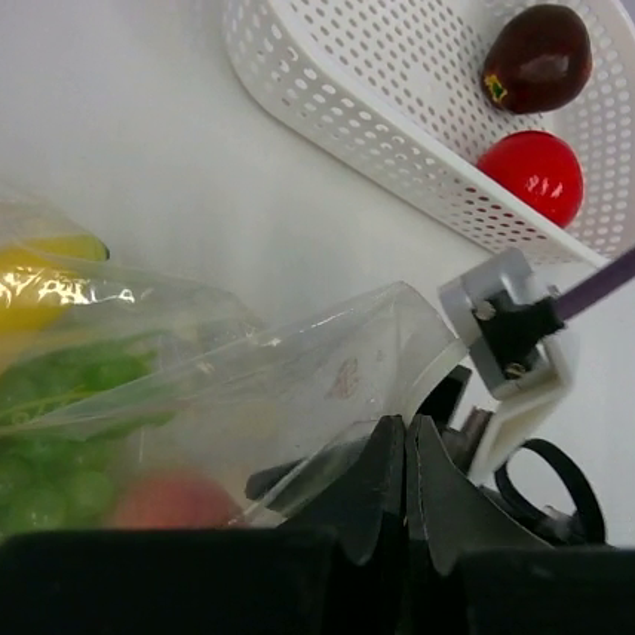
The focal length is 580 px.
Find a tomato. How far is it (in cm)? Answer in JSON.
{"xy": [534, 163], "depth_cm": 39.6}
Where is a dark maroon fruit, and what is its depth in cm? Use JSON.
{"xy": [537, 67], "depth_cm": 42.6}
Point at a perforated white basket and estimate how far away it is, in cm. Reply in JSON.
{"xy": [307, 51], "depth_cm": 26.0}
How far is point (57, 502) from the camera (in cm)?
23.9
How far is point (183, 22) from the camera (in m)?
0.31
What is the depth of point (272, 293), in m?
0.33
